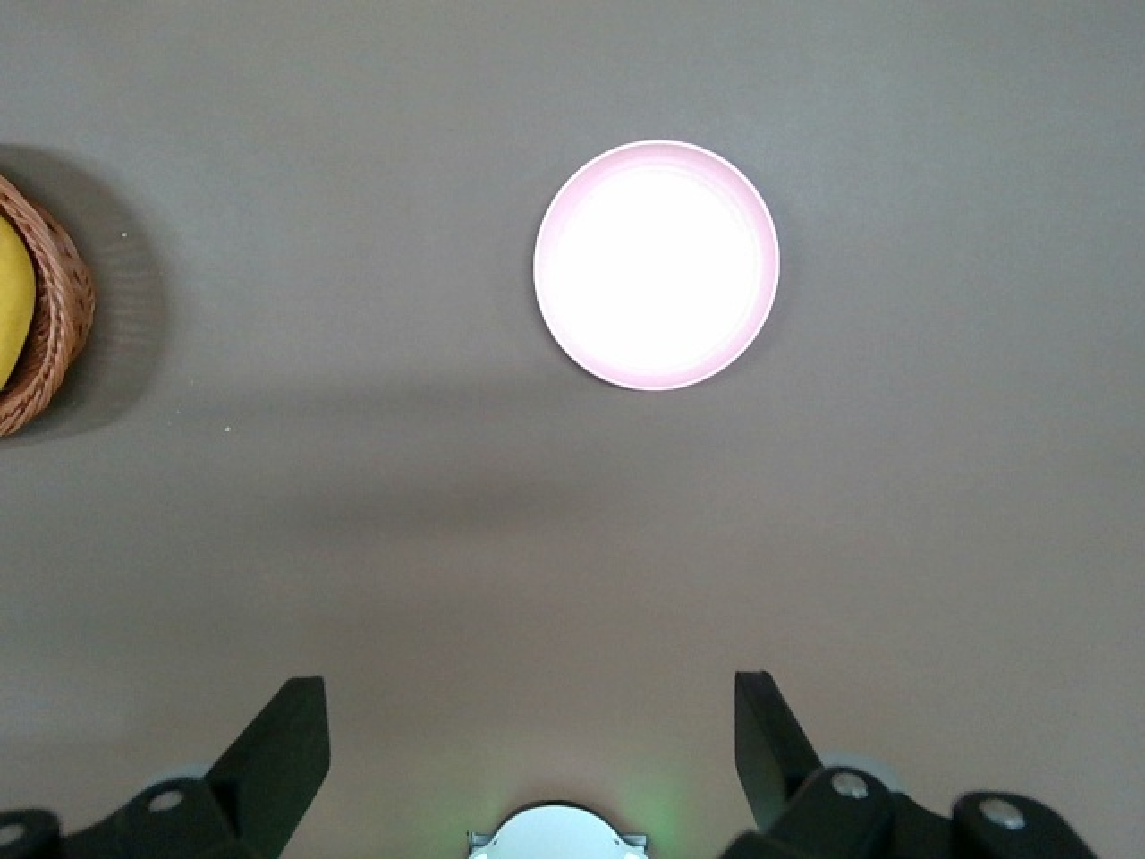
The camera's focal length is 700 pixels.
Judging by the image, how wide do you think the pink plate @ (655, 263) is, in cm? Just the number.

19.8

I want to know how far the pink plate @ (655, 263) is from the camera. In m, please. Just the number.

0.566

